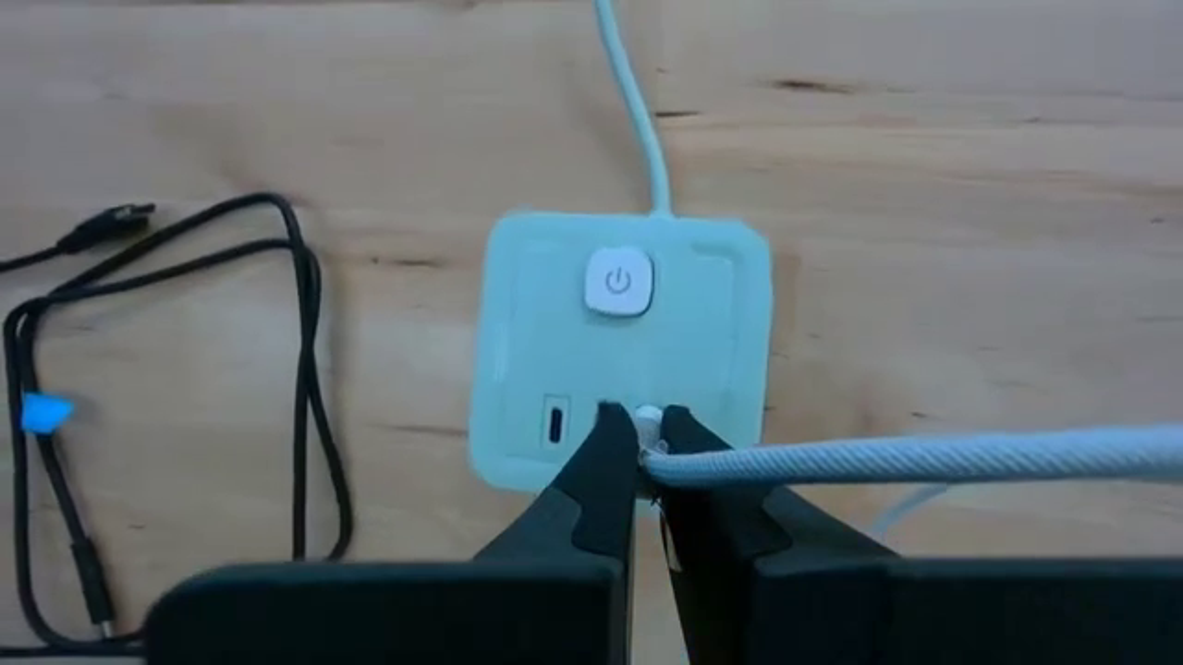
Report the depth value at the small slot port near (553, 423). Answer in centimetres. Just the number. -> 13.8
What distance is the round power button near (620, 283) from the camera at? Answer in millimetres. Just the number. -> 134
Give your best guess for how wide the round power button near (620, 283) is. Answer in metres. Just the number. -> 0.015
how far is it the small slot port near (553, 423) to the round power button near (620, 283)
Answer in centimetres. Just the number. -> 3.5
